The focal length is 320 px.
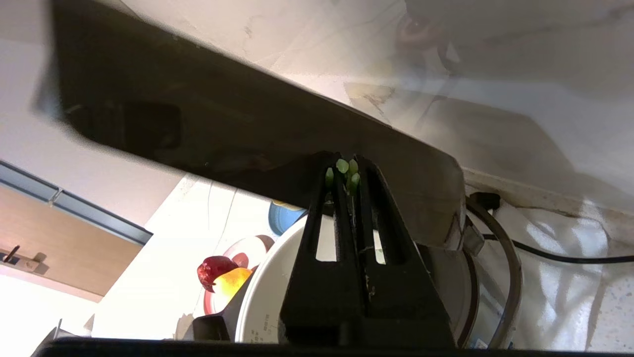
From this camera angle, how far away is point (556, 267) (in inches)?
14.70

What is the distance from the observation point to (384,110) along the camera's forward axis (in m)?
0.429

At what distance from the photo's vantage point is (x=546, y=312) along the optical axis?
35.9 centimetres

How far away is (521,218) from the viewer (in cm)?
42.0

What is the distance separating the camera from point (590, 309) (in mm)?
337

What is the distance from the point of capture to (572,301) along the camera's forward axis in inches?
13.74
